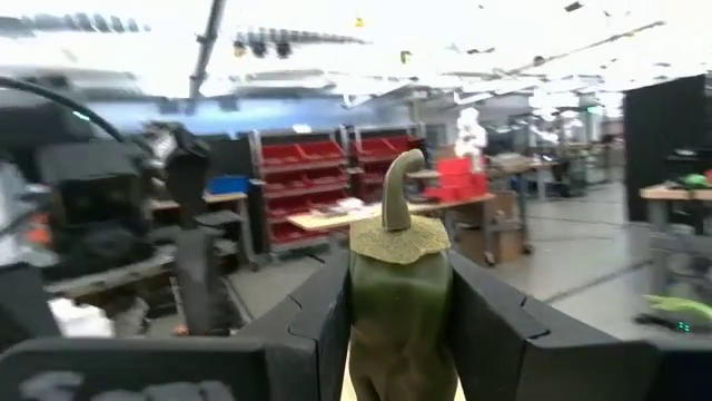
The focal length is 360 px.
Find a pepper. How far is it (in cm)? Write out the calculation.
Pixel: (402, 367)
Opposite edges: (350, 275), (452, 275)
Apparent span = 452 - 350 = 102 px
True span ≈ 2.5 cm
Depth = focal length × true span / apparent span = 360 × 2.5 / 102 = 8.8 cm
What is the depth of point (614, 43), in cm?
440.4
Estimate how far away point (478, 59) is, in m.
4.778
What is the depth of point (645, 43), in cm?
423.1
